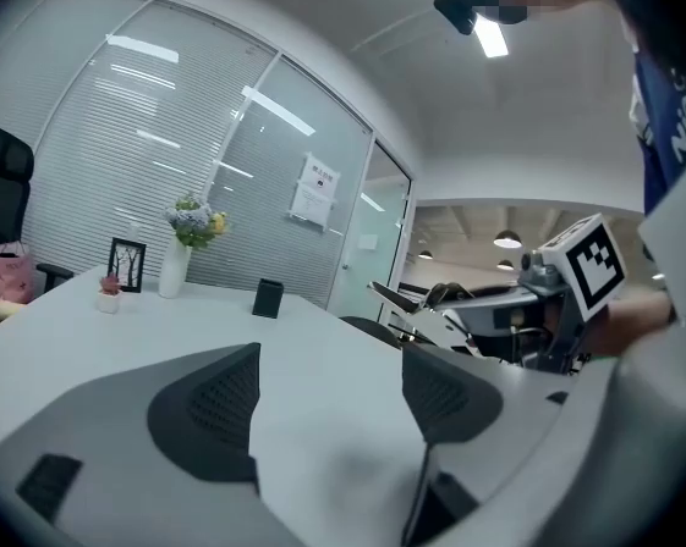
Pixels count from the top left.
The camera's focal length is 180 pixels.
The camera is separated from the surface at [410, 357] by 89 millimetres.
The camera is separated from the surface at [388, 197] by 1998 millimetres.
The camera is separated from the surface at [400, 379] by 425 millimetres.
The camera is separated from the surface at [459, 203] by 2043 millimetres.
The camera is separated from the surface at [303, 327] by 614 millimetres.
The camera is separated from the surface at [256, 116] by 825 millimetres.
